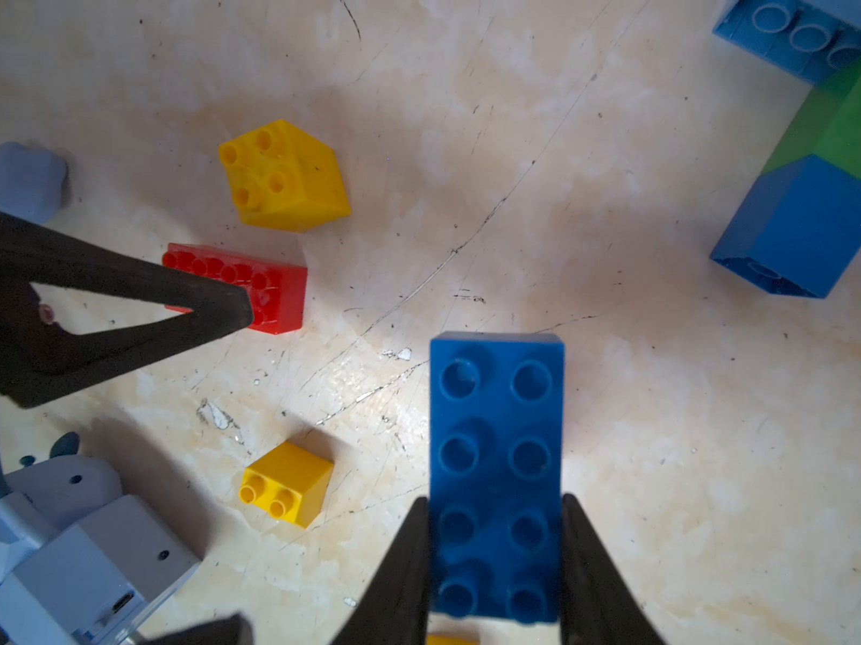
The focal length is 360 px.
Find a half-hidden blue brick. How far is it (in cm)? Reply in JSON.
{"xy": [495, 374], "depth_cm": 8.2}
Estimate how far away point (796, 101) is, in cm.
15.4
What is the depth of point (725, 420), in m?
0.172
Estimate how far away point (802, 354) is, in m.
0.164
